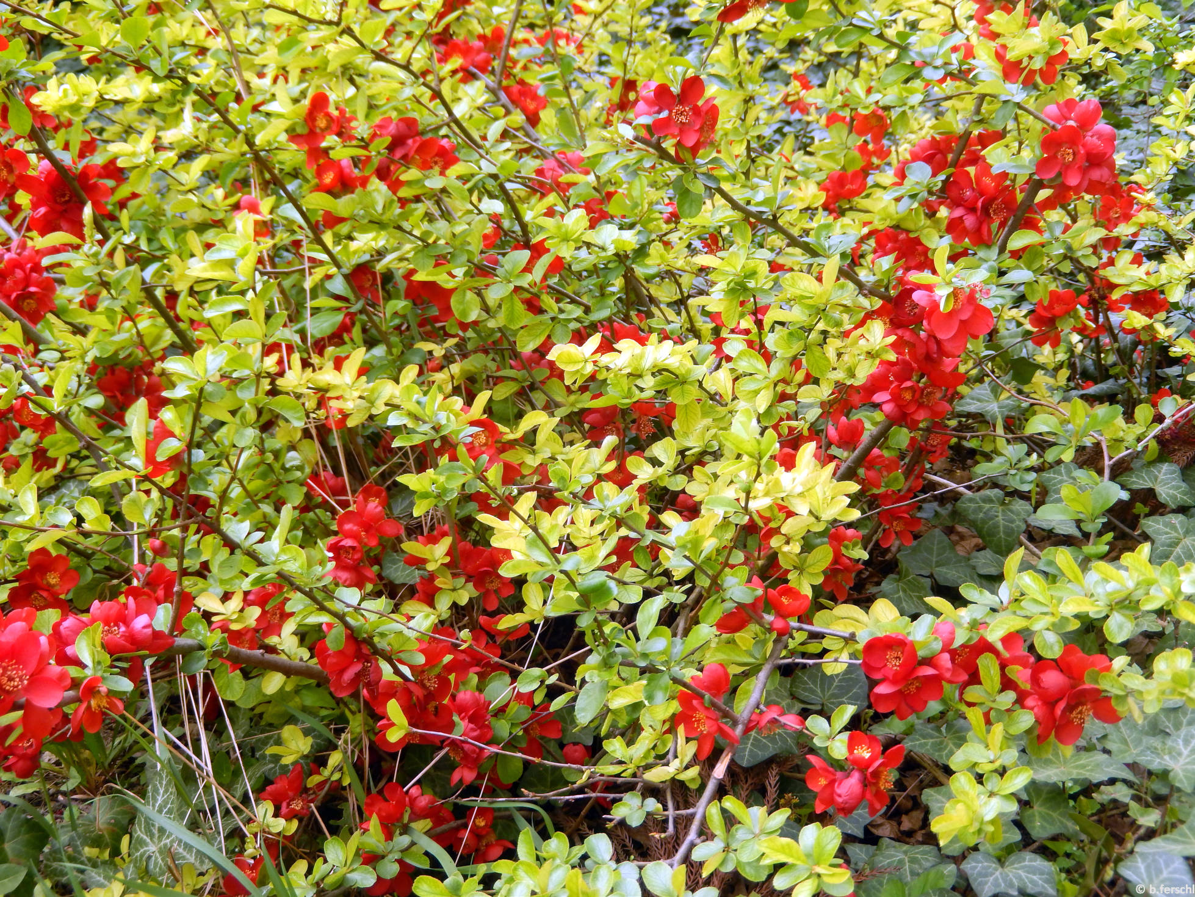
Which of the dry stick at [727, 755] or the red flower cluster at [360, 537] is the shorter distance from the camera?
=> The dry stick.
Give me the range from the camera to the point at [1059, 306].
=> 75.7 cm.
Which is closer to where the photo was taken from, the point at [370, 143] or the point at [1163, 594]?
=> The point at [1163, 594].
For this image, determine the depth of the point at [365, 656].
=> 66.4 cm.
